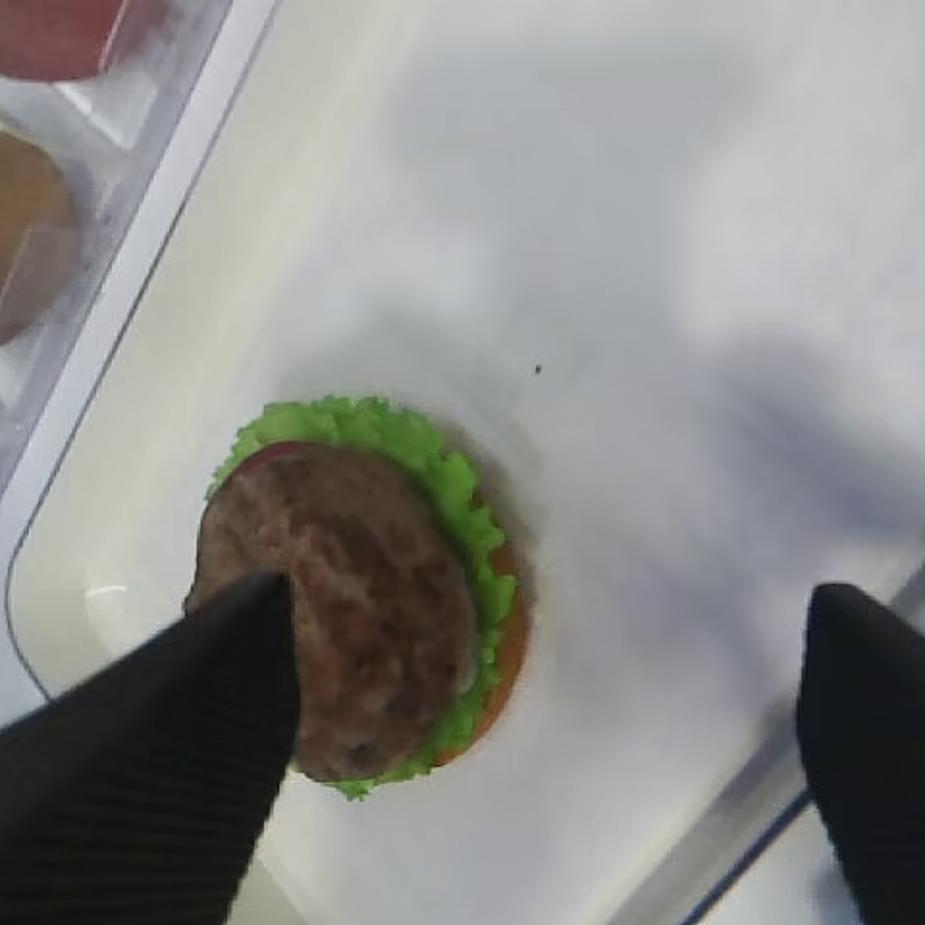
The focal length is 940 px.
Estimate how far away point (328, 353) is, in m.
0.303
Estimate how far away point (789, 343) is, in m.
0.230
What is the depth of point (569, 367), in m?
0.260
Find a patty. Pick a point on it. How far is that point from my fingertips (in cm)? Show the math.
Where the fingertips would meet: pixel (558, 626), depth ≈ 12.2 cm
Patty: pixel (328, 515), depth ≈ 24.9 cm
Forward = object depth − fingertip depth = 24.9 − 12.2 = 12.7 cm
Right of the fingertips ≈ -6.1 cm
Down from the fingertips ≈ -0.3 cm
Straight-line distance = √(forward² + right² + down²) = √(12.7² + (-6.1)² + (-0.3)²) = 14.1 cm
